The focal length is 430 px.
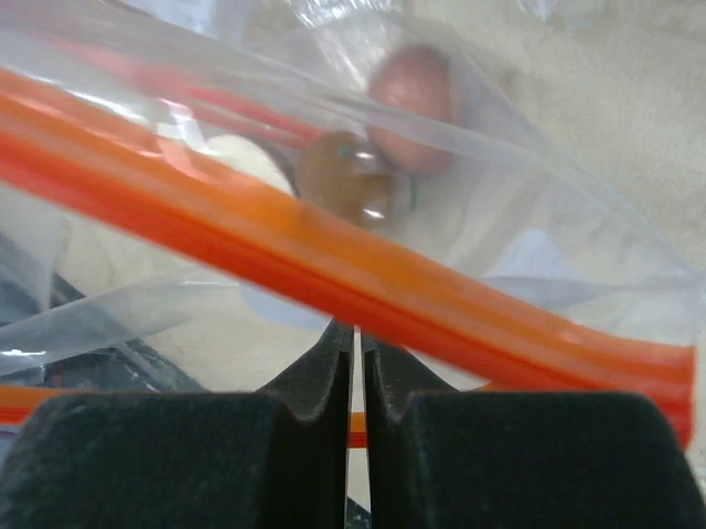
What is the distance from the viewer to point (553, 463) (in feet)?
0.101

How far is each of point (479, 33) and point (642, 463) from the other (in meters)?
0.269

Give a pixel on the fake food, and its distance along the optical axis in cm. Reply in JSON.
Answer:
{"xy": [409, 87], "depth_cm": 26.1}

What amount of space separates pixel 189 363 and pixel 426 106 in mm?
306

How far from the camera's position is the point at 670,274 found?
0.225 meters

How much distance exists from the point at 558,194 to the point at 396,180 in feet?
0.315

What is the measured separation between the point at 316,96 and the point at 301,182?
61 millimetres

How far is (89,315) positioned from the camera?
0.454m

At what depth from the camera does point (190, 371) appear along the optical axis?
40.2cm

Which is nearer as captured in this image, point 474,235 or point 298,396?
point 298,396

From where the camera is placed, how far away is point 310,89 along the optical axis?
290mm

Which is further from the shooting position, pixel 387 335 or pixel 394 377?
pixel 387 335

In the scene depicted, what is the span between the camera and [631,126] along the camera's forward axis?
22.2 centimetres

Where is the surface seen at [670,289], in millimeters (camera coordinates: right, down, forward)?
(163, 10, 226)

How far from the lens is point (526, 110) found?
0.797 feet

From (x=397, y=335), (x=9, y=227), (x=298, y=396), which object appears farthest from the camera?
(x=9, y=227)

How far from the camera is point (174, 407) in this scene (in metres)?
0.034

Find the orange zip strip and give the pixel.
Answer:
[331, 270]

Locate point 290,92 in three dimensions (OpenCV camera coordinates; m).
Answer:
(-0.047, -0.121, 0.291)
